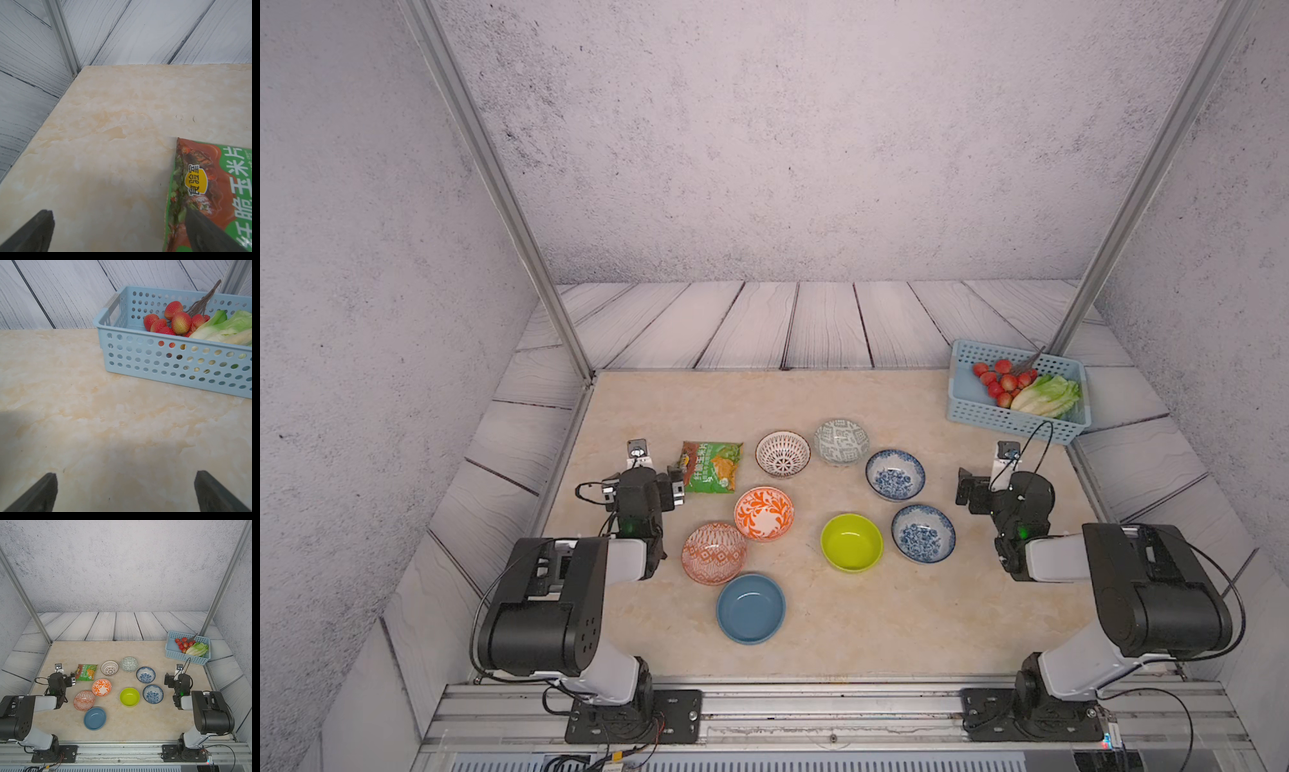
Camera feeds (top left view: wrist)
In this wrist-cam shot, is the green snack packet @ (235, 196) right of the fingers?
Yes
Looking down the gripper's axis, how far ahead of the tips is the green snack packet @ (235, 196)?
26 mm in the pointing direction.
